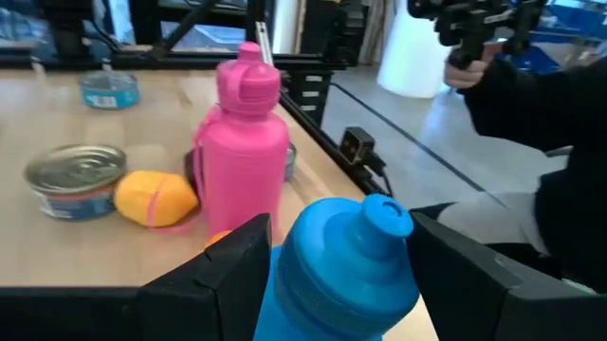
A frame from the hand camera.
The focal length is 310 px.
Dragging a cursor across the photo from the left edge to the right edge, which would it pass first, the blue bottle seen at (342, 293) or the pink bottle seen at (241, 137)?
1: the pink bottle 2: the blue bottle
1: the pink bottle
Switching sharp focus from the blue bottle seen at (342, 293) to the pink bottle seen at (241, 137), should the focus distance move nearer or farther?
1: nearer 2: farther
2: farther
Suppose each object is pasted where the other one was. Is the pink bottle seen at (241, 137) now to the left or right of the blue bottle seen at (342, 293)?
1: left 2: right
2: right
